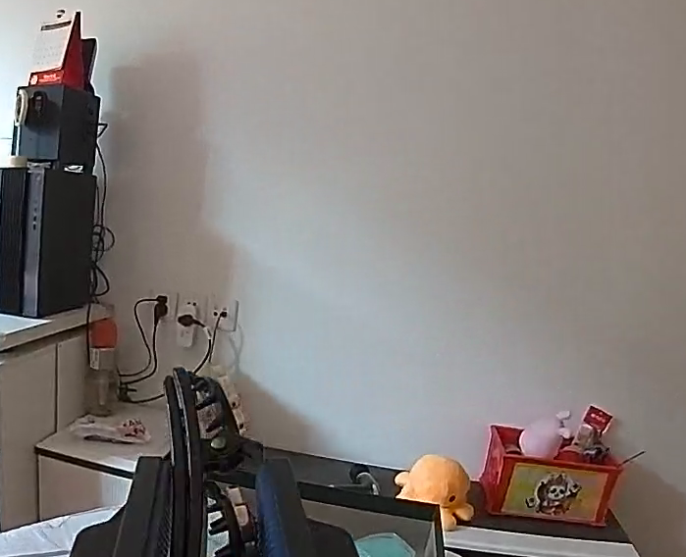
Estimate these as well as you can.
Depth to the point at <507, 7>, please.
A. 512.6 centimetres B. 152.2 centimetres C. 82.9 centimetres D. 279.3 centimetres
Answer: B
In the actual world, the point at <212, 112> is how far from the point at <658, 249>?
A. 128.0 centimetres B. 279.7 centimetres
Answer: A
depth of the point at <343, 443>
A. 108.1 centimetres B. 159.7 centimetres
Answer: B
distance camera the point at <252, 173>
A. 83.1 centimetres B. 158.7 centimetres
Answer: B
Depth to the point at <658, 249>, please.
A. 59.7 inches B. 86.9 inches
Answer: A
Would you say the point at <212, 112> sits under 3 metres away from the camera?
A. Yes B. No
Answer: A
